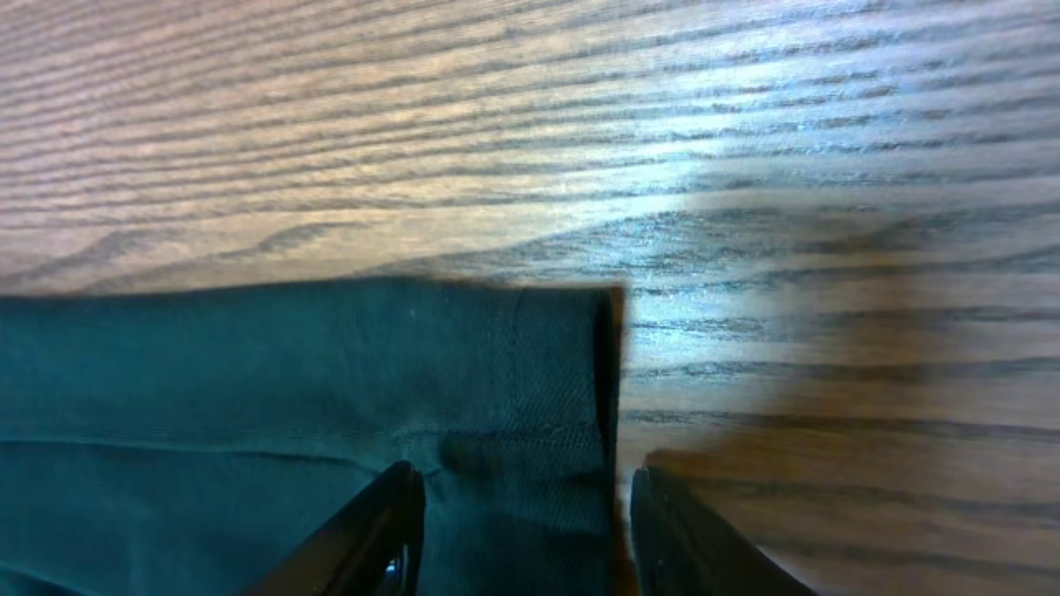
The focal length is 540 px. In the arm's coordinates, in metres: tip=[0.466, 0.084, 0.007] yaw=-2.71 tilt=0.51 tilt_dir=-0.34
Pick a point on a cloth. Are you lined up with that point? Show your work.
Cloth: at (211, 408)
Where the gripper would land: (544, 471)
Offset right in the image ≈ -0.095 m
Offset up in the image ≈ 0.001 m
Image right, in the arm's axes = (cos(yaw), sin(yaw)) = (cos(-2.71), sin(-2.71)) = (-0.908, -0.418)
Image up, in the arm's axes = (-sin(yaw), cos(yaw)) = (0.418, -0.908)
Move = offset right · image right + offset up · image up = -0.095 · (-0.908, -0.418) + 0.001 · (0.418, -0.908) = (0.087, 0.039) m
New position = tip + move = (0.466, 0.084) + (0.087, 0.039) = (0.553, 0.123) m
Distance to move = √(0.087² + 0.039²) = 0.095 m
Lined up (within 0.02 m)? 0.095 ≥ 0.02, so no
